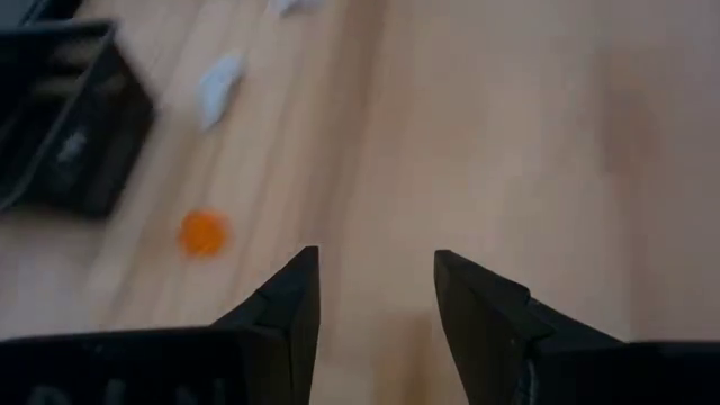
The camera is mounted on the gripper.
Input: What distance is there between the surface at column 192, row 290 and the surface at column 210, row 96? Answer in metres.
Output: 0.124 metres
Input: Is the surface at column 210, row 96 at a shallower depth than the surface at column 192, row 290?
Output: Nope
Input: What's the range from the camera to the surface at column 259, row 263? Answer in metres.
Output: 0.176 metres
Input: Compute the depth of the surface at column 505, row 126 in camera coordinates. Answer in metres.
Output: 0.176 metres
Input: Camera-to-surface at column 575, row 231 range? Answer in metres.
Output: 0.149 metres
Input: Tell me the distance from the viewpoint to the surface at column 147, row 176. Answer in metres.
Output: 0.216 metres
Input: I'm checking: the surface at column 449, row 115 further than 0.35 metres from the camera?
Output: Nope
